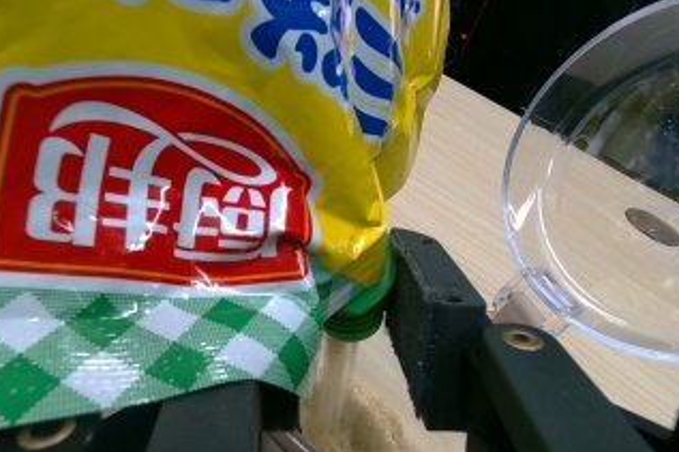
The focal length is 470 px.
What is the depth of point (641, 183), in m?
0.12
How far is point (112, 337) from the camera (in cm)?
6.4
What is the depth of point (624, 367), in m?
0.27
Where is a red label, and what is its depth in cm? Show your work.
Pixel: (146, 189)
Opposite edges: (141, 279), (157, 80)
Apparent size = √((157 − 141)² + (279 − 80)²) = 200 px
Actual size ≈ 2.8 cm
Depth = focal length × actual size ÷ apparent size = 470 × 2.8 ÷ 200 = 6.6 cm
